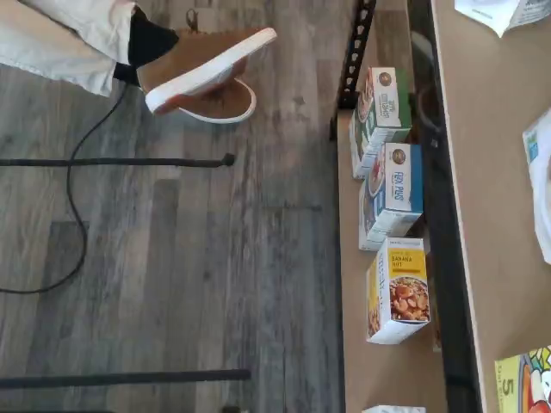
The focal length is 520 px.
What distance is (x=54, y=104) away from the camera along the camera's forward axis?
1224 millimetres

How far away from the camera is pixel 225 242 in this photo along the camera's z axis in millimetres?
1085

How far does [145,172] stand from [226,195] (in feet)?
0.617

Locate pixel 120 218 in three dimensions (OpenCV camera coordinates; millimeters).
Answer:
(-345, 5, 1106)

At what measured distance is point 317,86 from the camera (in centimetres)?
124.3

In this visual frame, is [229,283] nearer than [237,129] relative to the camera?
Yes

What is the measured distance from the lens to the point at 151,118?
3.918ft

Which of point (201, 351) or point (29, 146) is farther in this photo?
point (29, 146)

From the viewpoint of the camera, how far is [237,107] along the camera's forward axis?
1186 millimetres

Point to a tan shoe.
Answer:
(207,70)

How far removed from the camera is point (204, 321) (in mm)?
1031

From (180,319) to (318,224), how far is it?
34.4 cm

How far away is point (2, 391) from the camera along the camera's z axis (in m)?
1.005

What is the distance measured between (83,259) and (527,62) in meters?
0.884

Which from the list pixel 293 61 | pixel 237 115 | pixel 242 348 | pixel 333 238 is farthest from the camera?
pixel 293 61

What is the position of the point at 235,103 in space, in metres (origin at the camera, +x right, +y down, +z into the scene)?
(-0.108, -0.258, 1.191)

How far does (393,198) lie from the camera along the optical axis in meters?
0.839

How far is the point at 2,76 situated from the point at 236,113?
58.3 cm
